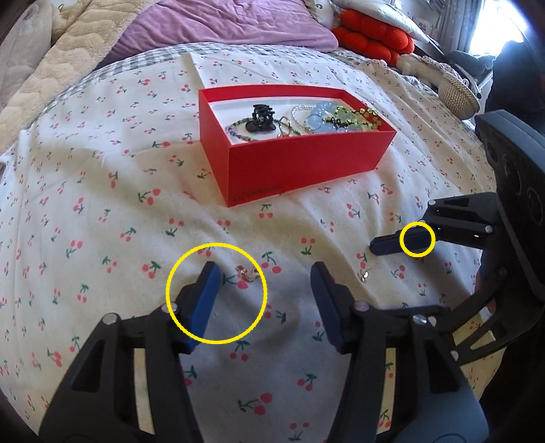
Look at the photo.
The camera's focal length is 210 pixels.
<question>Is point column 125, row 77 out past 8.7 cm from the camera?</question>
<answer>Yep</answer>
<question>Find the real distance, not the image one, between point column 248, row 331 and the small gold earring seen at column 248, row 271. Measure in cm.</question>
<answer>~3.7 cm</answer>
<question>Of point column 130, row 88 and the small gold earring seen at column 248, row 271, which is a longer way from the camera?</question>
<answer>Point column 130, row 88</answer>
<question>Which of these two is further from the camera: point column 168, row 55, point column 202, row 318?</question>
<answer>Point column 168, row 55</answer>
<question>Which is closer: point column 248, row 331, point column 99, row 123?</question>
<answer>Point column 248, row 331</answer>
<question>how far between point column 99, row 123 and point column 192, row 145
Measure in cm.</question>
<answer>~14.8 cm</answer>
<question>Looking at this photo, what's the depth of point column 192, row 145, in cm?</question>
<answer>~18.8 cm</answer>
